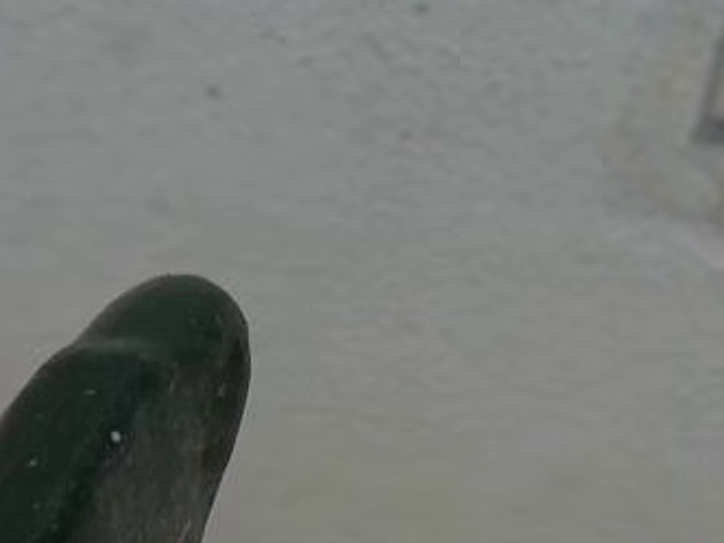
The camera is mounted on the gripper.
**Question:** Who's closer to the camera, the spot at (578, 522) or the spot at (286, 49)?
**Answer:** the spot at (286, 49)

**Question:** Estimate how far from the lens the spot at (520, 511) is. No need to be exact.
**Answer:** 265 mm

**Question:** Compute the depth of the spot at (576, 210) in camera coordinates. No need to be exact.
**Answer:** 224 mm

